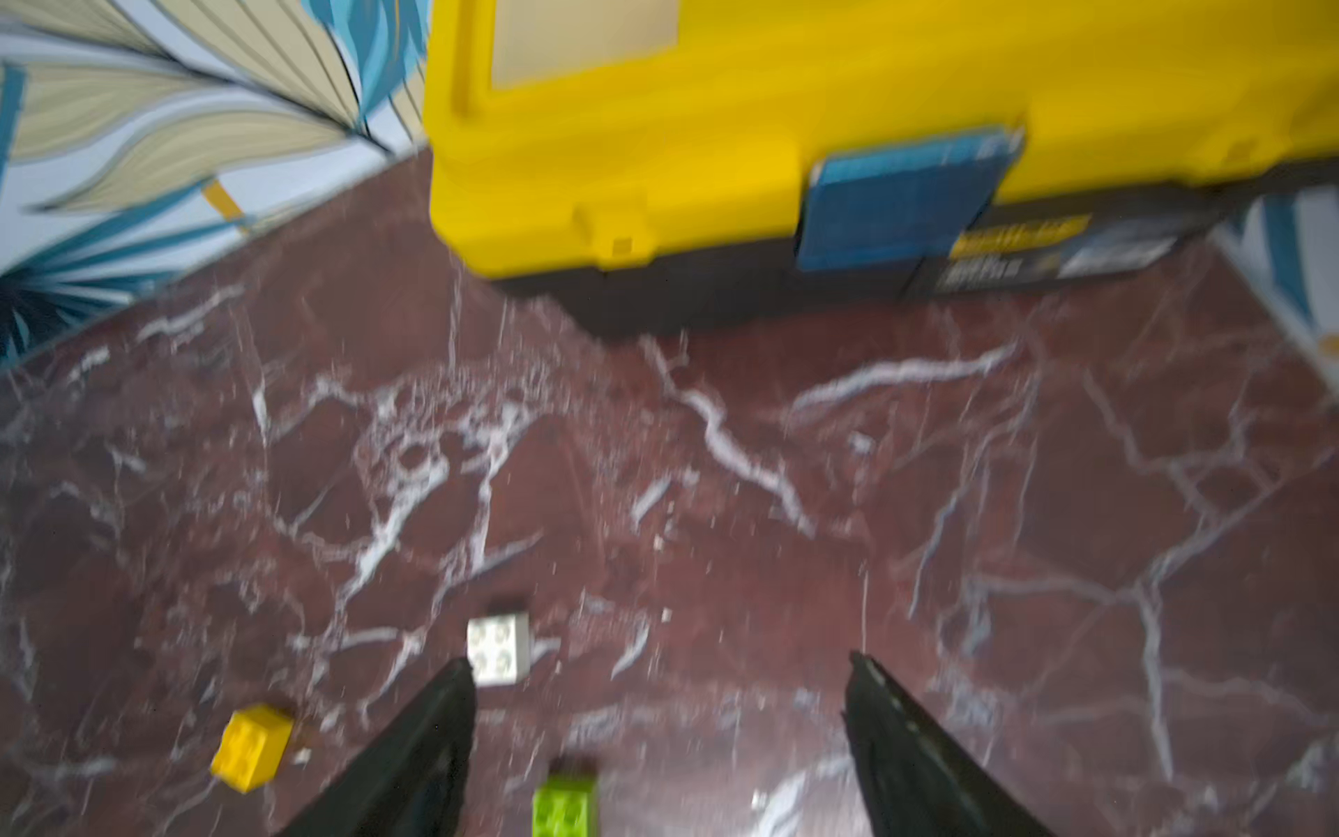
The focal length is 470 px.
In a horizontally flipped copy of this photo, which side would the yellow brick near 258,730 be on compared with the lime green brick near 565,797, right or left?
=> right
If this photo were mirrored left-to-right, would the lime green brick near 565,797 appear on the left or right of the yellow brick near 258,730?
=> left
